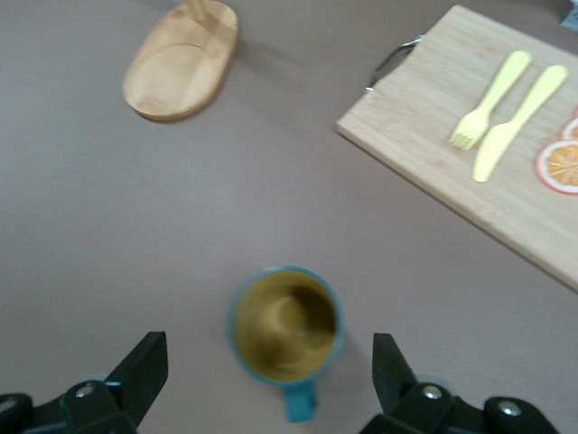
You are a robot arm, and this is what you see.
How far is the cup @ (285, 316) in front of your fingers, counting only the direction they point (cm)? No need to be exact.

about 17 centimeters

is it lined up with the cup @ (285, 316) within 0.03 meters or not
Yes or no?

no

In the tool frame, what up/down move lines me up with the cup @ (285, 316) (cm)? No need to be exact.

down 5 centimeters

